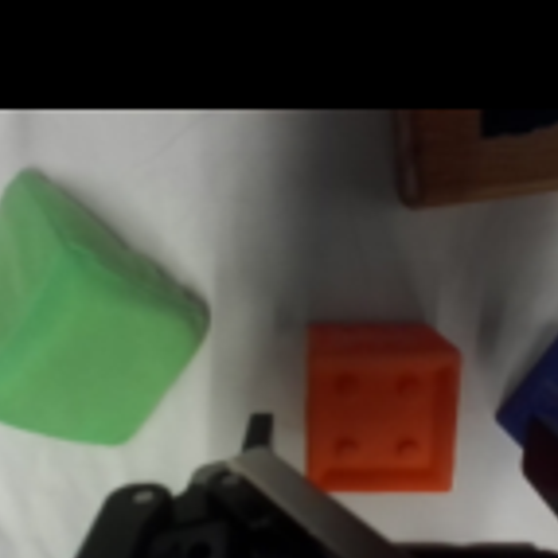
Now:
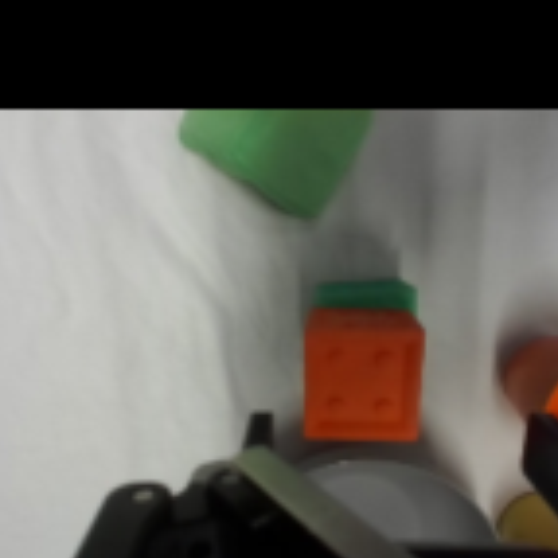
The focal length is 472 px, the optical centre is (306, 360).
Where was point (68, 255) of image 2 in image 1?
out of view
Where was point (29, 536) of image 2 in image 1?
out of view
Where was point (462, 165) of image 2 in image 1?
hidden
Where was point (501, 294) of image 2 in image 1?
hidden
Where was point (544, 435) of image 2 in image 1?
on the gripper
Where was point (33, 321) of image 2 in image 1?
out of view
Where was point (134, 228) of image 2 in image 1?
out of view
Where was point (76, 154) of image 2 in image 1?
out of view
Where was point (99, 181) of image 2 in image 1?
out of view
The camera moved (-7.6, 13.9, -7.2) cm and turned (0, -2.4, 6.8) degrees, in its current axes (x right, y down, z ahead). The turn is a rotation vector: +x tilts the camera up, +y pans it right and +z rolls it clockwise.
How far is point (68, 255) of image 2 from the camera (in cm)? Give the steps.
Same point in image 1: out of view, so can't triangulate
Depth ≈ 31.1 cm
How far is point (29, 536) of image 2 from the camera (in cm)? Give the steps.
Same point in image 1: out of view, so can't triangulate
Depth ≈ 36.4 cm
